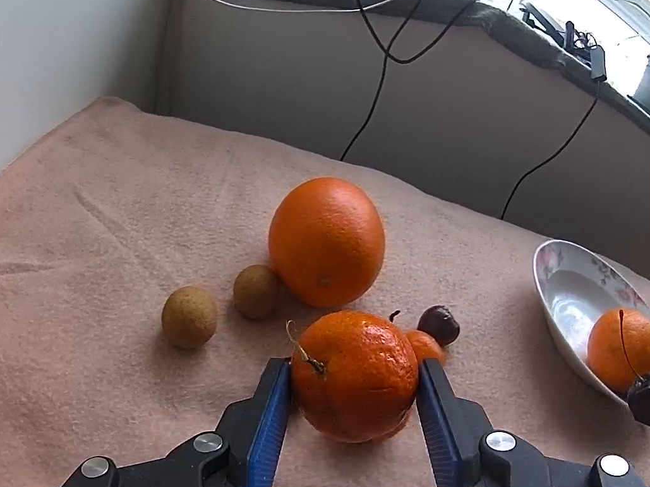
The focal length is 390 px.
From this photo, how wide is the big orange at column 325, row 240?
about 6.2 cm
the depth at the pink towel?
about 12.5 cm
